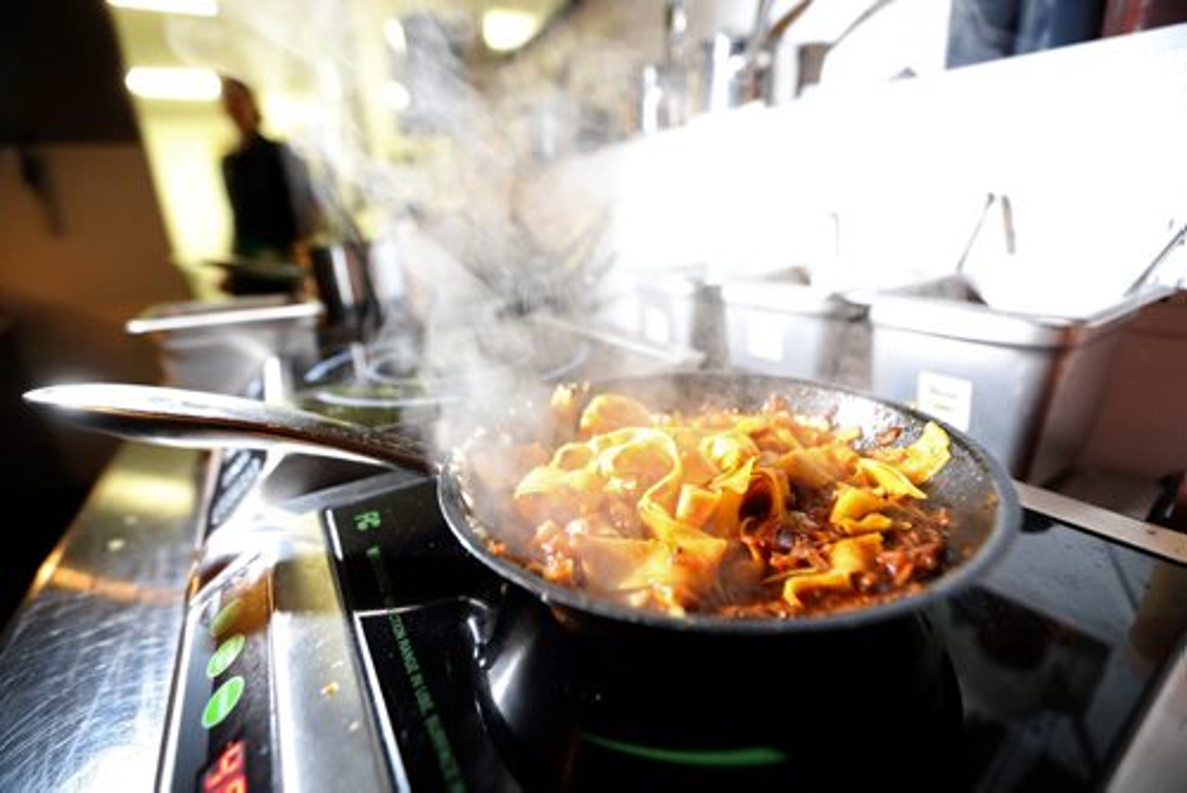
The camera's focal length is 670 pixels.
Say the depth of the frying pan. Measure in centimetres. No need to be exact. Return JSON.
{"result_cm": 35}

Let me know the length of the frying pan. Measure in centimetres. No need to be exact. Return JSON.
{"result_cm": 48}

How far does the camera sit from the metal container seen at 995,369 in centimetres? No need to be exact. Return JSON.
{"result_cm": 39}

